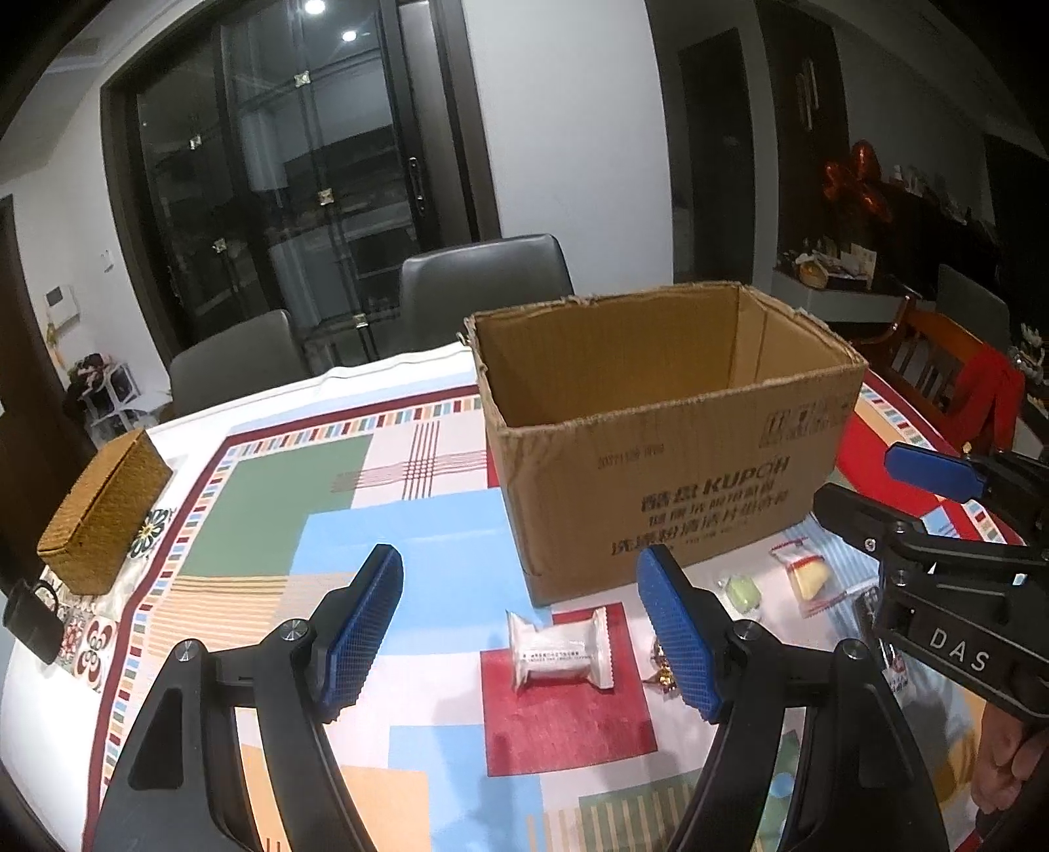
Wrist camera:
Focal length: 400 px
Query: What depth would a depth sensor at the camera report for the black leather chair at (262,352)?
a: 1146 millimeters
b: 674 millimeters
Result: b
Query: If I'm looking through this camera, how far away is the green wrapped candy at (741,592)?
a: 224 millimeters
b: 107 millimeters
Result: a
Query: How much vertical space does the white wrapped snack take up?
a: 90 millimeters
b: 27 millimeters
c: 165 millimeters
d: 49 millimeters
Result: b
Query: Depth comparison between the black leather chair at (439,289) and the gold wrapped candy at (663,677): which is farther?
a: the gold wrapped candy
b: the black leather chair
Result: b
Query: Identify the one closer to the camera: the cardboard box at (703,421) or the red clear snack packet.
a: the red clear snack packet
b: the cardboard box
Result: b
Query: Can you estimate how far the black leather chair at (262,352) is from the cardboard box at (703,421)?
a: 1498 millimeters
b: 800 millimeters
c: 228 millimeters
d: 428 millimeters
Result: b
